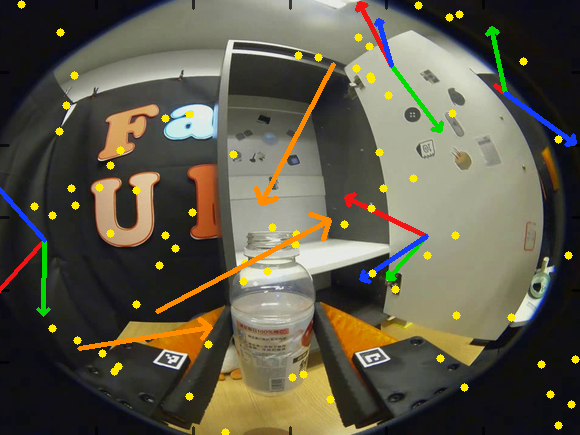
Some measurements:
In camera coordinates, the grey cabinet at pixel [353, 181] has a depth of 514 mm.
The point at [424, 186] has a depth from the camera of 300 mm.
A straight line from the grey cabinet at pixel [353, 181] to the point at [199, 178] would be 512 mm long.
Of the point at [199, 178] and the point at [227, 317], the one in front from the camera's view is the point at [227, 317].
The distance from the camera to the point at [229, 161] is 540 mm.
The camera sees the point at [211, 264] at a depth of 630 mm.
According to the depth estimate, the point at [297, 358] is 107 mm from the camera.
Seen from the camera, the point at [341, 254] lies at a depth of 364 mm.
